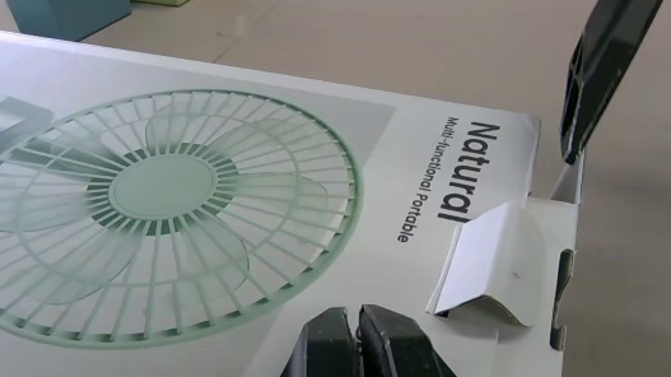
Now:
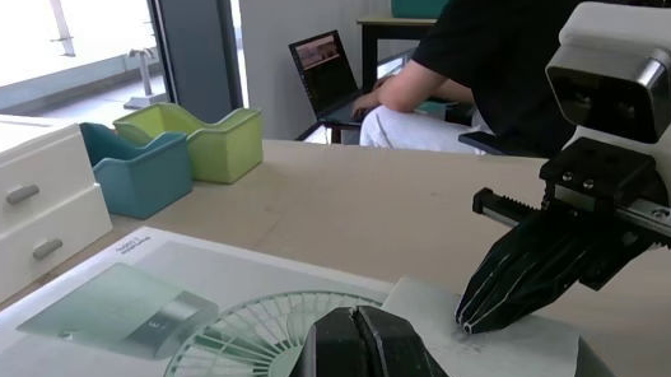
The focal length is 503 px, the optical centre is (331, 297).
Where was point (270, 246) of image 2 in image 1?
hidden
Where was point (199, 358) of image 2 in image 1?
[13, 176]
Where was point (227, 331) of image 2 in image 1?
[60, 142]
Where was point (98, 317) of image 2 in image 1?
out of view
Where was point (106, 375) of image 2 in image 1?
out of view
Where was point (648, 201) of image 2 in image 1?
out of view
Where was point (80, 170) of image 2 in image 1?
out of view
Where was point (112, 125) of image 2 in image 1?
out of view
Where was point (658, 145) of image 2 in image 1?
out of view
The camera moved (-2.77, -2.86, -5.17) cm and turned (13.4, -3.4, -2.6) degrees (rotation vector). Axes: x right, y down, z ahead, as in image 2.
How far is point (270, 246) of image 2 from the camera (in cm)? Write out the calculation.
In image 1: hidden, so can't triangulate
Estimated depth ≈ 45.4 cm
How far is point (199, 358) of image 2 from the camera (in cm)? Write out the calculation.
In image 1: (13, 176)
Lens distortion: small
Without the rotation = (13, 176) rotated by (-13.4, 3.4, 2.6) degrees = (65, 285)
Disparity in x = 65 - 199 = -134 px
Pixels from centre = 65 - 331 = -266 px
Depth = (focal length · move right - pixels from centre · move ahead) / disparity = (503 · (-2.77) - (-266) · (-5.17)) / (-134) = (-1393.31 - 1375.22) / (-134) = -2768.53 / (-134) = 20.7 cm
